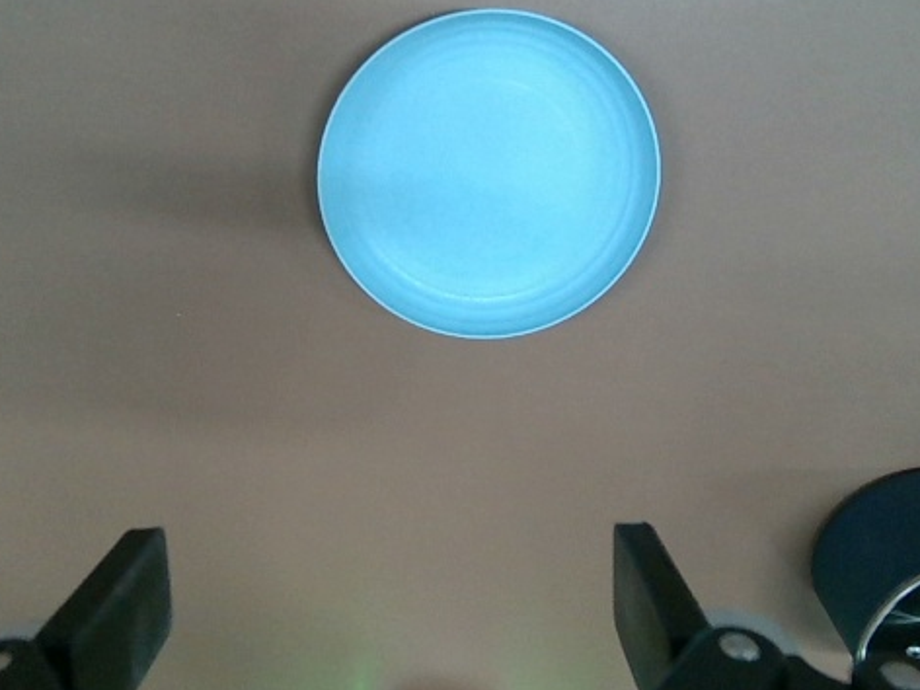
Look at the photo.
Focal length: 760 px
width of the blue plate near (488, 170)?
20.3 centimetres.
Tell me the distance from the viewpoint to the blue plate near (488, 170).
45.4 centimetres.
